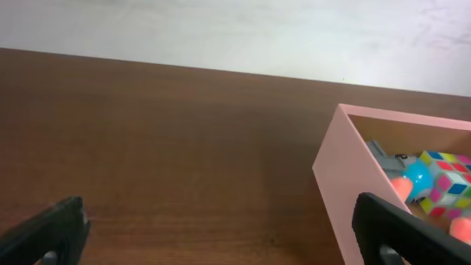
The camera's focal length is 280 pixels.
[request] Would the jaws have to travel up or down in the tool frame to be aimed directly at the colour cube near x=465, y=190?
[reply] Down
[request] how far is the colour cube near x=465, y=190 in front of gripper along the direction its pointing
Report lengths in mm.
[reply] About 172 mm
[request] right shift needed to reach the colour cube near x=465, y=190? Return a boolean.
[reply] True
